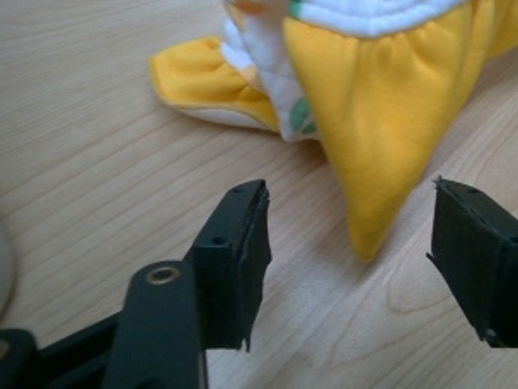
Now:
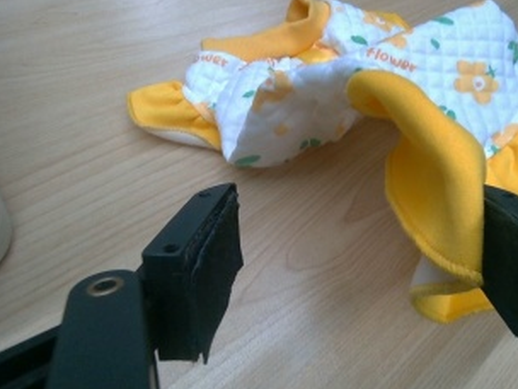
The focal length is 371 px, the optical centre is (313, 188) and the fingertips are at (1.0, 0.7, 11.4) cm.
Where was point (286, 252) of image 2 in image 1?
[388, 282]
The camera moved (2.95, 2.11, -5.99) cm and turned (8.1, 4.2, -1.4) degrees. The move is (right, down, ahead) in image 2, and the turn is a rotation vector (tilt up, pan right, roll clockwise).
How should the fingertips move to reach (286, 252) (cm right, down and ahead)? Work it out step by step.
Same point in image 1: (388, 282)
Lens distortion: small
Corrected for the turn = (388, 282) rotated by (-8.1, -4.2, 1.4) degrees = (360, 340)
Shift in y = 340 - 252 = 88 px
Pixels from centre = 340 - 188 = 152 px
Depth = (focal length × move down - pixels from centre × move ahead) / shift = (371 × 2.11 - 152 × (-5.99)) / 88 = (782.81 - (-910.48)) / 88 = 1693.29 / 88 = 19.2 cm
Right of the camera = (x - centre x) × depth / focal length = (286 - 313) × 19.2 / 371 = -1.4 cm
Down from the camera = (y - centre y) × depth / focal length = (252 - 188) × 19.2 / 371 = 3.3 cm
From the fingertips = (right, down, depth) - fingertips = (-1.4, 3.3, 19.2) - (1.0, 0.7, 11.4) = (-2.4, 2.6, 7.8) cm
Between the fingers? no
